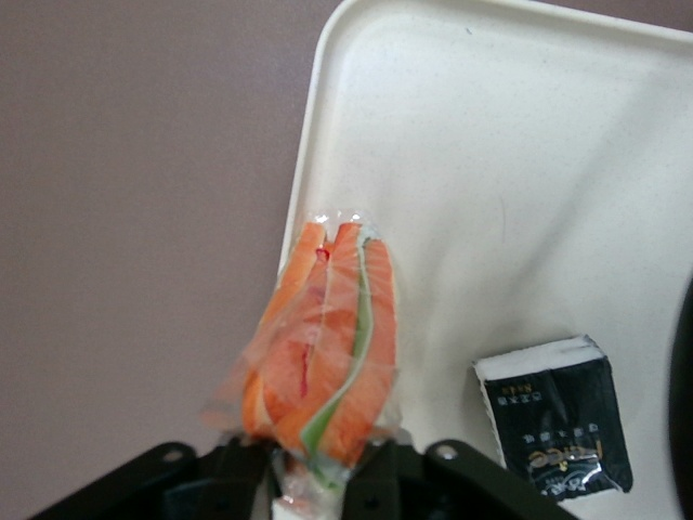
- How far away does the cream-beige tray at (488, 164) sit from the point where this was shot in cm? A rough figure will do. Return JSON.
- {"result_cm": 18}
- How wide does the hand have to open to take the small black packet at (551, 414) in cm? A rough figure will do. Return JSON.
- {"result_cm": 5}
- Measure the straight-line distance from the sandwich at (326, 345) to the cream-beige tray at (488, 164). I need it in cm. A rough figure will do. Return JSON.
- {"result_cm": 11}
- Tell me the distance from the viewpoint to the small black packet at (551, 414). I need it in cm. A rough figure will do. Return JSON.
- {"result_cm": 18}
